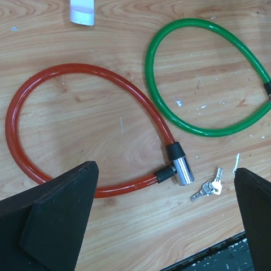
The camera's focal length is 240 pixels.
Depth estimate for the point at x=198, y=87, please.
The depth of the point at x=198, y=87 is 37.4 cm.
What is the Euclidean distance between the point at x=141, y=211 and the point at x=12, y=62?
Straight-line distance, the point at x=141, y=211 to the point at x=12, y=62: 25.1 cm.
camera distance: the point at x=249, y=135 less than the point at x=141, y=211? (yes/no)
no
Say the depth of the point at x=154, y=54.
The point at x=154, y=54 is at a depth of 35.2 cm.
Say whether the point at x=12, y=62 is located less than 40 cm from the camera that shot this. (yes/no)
yes
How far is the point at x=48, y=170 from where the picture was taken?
The point at x=48, y=170 appears at a camera distance of 31.6 cm.
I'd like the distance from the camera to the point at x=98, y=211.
The point at x=98, y=211 sits 32.6 cm from the camera.
